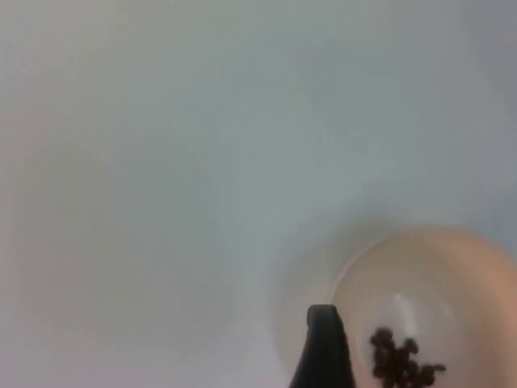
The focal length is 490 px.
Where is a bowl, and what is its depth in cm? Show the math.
Location: (437, 284)
Edges: (424, 229), (424, 362)
Size in the image = 362 − 229 = 133 px
Physical size ≈ 10.0 cm
Depth = focal length × physical size ÷ size in the image = 490 × 10.0 ÷ 133 = 36.8 cm
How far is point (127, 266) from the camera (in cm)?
37.5
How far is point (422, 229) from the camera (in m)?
0.391
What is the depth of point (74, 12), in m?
0.421
